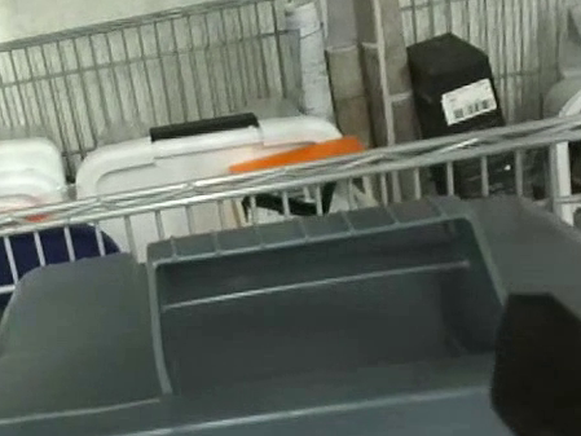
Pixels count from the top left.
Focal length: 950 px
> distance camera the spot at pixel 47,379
Somewhere near 17.1 in.
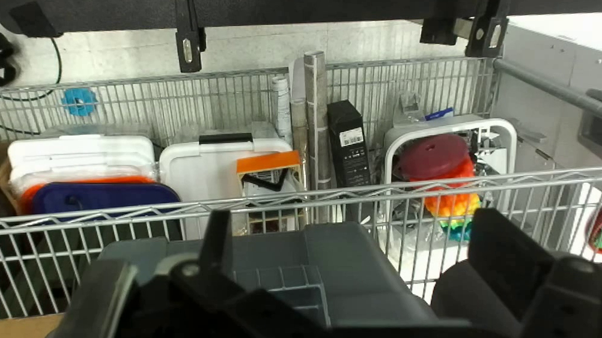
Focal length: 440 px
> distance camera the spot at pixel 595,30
Somewhere near 34.4 in.
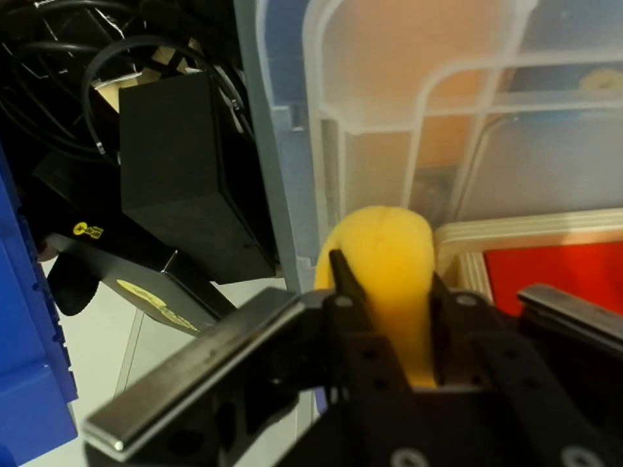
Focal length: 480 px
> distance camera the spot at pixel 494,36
Somewhere near 4.9 in.
